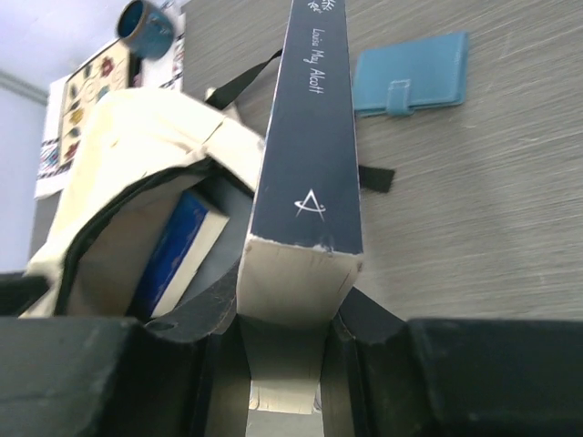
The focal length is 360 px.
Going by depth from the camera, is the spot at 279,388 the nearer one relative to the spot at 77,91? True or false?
true

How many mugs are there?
One mug

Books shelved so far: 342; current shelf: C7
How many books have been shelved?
So far, 342 books have been shelved.

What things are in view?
A dark book in a gripper, a cream bag with a blue book inside, a teal wallet-like item, a mug and a flower-patterned item are in view.

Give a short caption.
Gripper holding a book above a table

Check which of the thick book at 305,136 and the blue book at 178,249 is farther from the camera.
the blue book

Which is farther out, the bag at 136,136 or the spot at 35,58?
the spot at 35,58

